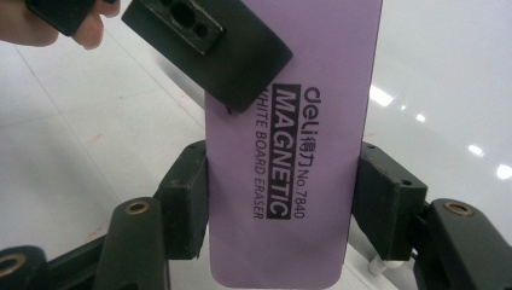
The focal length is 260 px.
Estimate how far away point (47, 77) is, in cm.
23.7
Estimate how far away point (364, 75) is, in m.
0.074
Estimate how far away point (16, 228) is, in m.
0.146
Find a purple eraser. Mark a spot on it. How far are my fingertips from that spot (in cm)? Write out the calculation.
Where the fingertips would meet: at (276, 160), depth ≈ 11.2 cm
Purple eraser: at (283, 146), depth ≈ 7.7 cm
Ahead = object depth - fingertip depth = 7.7 - 11.2 = -3.5 cm
Right of the fingertips ≈ -0.1 cm
Down from the fingertips ≈ -0.6 cm
Straight-line distance = sqrt(ahead^2 + right^2 + down^2) = sqrt((-3.5)^2 + (-0.1)^2 + (-0.6)^2) = 3.6 cm
